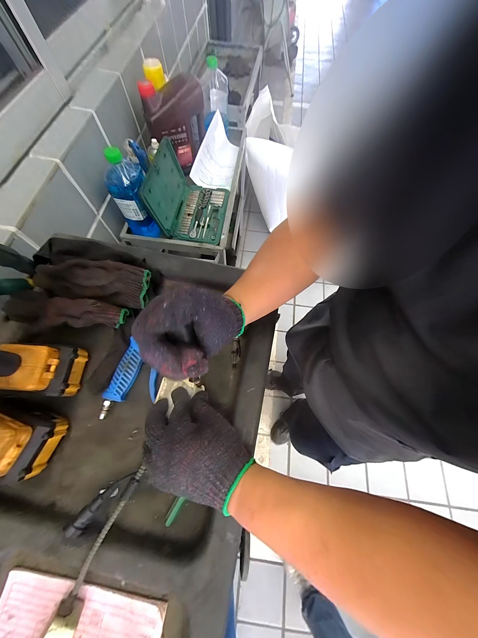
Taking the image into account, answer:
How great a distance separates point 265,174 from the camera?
1346mm

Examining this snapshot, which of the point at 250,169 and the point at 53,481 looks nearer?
the point at 53,481

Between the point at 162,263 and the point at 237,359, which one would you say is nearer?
the point at 237,359

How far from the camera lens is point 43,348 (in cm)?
30.1

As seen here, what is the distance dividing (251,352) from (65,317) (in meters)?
0.315

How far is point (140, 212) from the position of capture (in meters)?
0.663

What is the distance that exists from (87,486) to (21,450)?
0.105 metres

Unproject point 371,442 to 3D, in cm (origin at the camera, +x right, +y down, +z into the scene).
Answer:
(25.7, 23.9, 40.6)

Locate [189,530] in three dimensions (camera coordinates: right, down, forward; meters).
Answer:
(-0.069, 0.295, 0.292)

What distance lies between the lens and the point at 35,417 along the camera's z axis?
306 millimetres

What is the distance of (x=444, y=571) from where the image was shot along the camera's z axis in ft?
0.508

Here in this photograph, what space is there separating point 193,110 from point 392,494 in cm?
196.3

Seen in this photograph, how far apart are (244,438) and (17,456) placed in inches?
11.43

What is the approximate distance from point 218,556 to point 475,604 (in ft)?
0.808

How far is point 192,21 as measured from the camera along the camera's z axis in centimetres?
105.0

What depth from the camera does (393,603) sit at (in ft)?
0.503

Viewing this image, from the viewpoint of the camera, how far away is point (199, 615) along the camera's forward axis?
242 mm

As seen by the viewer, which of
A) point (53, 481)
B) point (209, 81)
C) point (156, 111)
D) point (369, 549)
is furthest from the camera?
point (209, 81)

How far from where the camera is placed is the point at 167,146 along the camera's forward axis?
0.720 meters

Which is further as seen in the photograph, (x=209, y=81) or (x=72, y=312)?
(x=209, y=81)

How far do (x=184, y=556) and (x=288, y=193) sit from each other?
6.058 feet

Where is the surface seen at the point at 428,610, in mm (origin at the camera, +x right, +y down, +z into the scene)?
(133, 203, 146)

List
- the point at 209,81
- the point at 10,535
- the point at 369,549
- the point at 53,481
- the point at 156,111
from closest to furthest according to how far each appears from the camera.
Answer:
1. the point at 369,549
2. the point at 10,535
3. the point at 53,481
4. the point at 156,111
5. the point at 209,81
